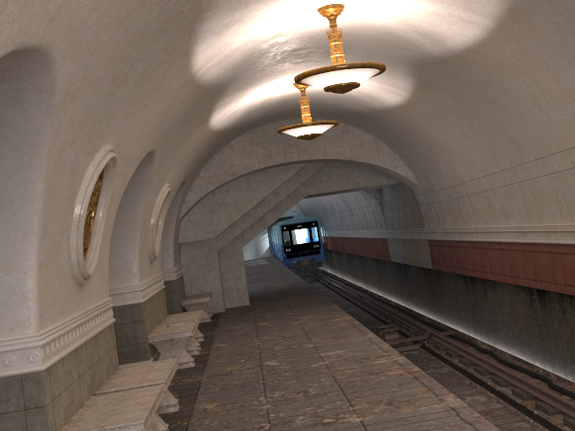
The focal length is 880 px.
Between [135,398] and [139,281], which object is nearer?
[135,398]

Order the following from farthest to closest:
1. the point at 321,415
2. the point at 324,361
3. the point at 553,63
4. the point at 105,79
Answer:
the point at 324,361 > the point at 553,63 > the point at 321,415 > the point at 105,79

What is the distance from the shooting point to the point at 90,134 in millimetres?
7029

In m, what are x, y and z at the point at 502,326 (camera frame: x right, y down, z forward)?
(3.75, 1.95, 15.24)

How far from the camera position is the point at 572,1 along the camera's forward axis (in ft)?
24.6

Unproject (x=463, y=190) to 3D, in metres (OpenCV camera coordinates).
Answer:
(3.19, -0.45, 15.72)

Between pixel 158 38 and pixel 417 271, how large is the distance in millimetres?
16097

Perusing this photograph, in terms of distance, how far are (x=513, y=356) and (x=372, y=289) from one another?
16.6 m

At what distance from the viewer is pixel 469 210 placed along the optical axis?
15.8 metres

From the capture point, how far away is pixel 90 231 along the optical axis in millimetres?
8345

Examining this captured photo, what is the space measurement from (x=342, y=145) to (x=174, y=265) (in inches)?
171

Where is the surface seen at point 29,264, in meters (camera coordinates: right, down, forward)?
(-1.76, 0.33, 6.26)

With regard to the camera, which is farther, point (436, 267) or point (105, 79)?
point (436, 267)

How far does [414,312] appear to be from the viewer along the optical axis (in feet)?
76.3

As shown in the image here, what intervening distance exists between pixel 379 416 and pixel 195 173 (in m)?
11.0

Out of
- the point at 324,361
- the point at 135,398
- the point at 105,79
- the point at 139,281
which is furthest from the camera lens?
the point at 139,281

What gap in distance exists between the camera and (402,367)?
9.73 m

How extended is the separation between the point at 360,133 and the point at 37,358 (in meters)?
13.5

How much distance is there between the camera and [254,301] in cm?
2198

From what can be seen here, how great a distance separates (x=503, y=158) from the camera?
1271 cm

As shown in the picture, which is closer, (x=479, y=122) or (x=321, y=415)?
(x=321, y=415)

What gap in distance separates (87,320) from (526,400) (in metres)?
6.24

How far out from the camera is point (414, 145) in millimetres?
17078
